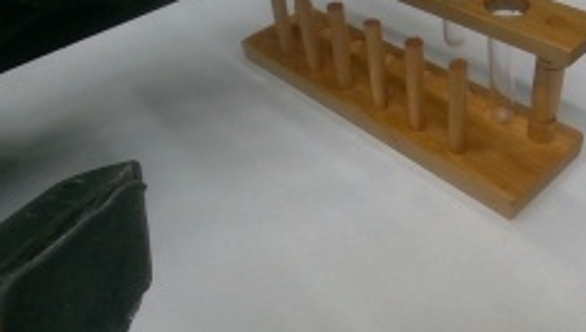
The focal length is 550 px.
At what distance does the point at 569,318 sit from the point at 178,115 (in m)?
0.272

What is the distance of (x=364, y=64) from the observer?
36.8cm

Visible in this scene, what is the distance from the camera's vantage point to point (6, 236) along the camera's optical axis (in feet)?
0.225

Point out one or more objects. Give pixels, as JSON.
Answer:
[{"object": "wooden rack", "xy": [419, 39]}]

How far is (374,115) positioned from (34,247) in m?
0.277

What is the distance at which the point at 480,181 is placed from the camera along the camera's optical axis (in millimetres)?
276

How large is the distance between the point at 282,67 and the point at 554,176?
0.631 ft

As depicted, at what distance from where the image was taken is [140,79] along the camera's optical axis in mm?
430

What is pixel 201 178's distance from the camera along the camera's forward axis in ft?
1.103

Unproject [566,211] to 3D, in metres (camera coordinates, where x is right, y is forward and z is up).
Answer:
(0.141, 0.269, -0.024)

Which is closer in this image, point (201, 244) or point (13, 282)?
point (13, 282)

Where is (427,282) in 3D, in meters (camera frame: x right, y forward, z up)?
(0.064, 0.255, -0.055)

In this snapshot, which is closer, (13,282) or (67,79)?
(13,282)

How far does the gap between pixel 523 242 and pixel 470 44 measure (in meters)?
0.183

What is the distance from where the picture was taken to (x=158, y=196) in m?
0.332

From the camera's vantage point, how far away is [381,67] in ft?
1.012

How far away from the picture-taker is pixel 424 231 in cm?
27.7

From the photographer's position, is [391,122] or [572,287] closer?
[572,287]
